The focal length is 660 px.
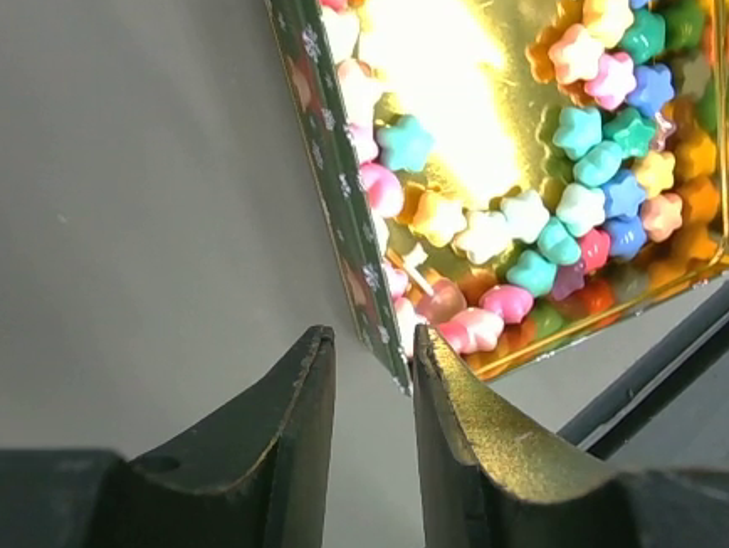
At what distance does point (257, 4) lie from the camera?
235mm

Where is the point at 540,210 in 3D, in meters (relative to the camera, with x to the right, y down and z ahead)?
(0.076, -0.028, 0.285)

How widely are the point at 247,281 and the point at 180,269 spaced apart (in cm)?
2.7

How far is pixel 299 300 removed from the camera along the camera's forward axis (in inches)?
10.83

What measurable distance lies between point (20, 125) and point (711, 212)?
0.289 m

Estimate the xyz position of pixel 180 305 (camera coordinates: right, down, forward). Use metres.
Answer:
(-0.072, 0.012, 0.257)

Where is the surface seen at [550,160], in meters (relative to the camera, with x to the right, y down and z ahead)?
(0.083, -0.051, 0.293)

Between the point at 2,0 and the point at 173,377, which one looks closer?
the point at 2,0

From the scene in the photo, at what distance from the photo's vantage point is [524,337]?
28.4cm

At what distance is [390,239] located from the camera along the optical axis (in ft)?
0.903

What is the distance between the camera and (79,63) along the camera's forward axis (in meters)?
0.220

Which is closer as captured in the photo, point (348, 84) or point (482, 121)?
point (348, 84)

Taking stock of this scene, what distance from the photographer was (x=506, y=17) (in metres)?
0.267

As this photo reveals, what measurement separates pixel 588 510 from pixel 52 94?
23.1cm

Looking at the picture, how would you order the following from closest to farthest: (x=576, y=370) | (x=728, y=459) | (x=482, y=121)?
1. (x=482, y=121)
2. (x=576, y=370)
3. (x=728, y=459)

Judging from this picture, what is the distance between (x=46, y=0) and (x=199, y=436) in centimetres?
18.6

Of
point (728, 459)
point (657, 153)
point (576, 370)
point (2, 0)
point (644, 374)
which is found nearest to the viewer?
point (2, 0)

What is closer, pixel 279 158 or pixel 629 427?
pixel 279 158

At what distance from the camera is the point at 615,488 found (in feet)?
0.107

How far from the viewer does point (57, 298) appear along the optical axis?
240mm

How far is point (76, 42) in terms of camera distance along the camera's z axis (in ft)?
0.714

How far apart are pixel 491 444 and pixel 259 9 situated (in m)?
0.200

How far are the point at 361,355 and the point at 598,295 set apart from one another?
4.45 inches
